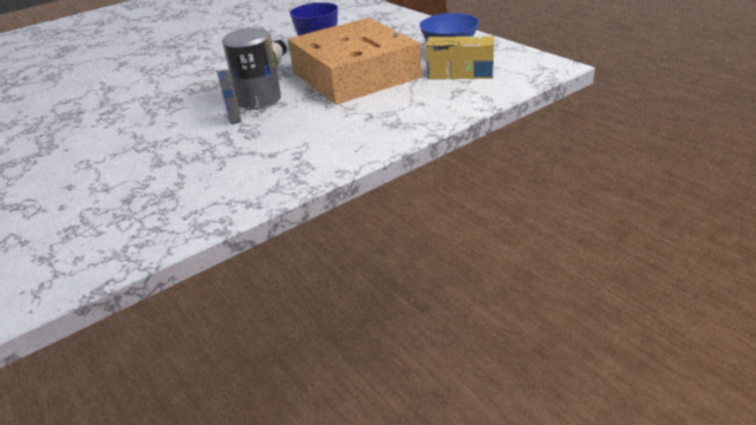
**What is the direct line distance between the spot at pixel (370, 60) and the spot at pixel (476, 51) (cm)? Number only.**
17.0

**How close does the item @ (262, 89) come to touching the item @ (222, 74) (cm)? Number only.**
2.0

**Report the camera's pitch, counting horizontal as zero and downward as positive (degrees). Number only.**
35

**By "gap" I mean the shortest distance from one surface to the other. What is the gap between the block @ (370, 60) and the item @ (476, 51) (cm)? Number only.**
1.0

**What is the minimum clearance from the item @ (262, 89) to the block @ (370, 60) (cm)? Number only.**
5.5

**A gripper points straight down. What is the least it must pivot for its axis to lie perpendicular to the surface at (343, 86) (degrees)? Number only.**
90

